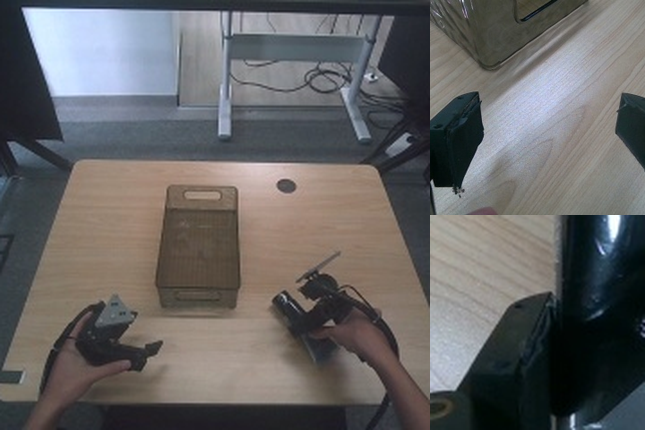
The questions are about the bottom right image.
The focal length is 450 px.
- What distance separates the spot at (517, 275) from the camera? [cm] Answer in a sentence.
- That's 12.4 centimetres.
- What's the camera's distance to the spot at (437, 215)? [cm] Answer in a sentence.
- It's about 13.1 centimetres away.
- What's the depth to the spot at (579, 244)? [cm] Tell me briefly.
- Somewhere near 8.0 centimetres.
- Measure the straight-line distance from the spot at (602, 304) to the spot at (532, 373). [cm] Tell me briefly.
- Around 1.7 centimetres.
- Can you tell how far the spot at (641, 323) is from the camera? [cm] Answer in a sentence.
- It's 7.6 centimetres away.
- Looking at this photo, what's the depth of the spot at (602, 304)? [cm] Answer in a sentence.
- It's roughly 7.9 centimetres from the lens.
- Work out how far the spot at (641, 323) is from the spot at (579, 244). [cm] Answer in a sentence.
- That's roughly 1.8 centimetres.
